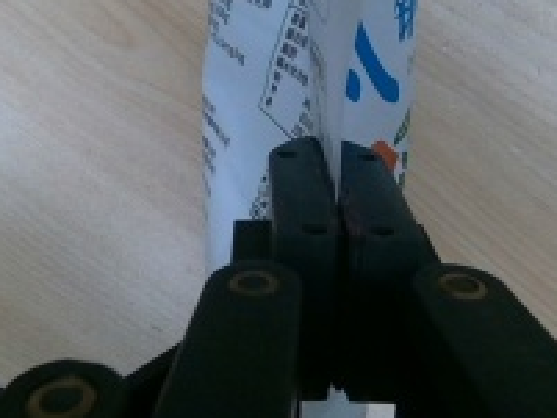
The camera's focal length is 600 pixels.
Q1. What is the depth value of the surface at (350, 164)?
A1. 10.2 cm

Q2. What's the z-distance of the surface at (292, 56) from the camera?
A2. 12.8 cm

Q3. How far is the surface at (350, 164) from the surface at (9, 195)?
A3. 16.0 cm

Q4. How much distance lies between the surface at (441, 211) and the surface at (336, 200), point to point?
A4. 13.1 cm

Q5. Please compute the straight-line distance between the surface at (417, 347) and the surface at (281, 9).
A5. 7.9 cm

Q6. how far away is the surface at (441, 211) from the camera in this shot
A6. 21.4 cm

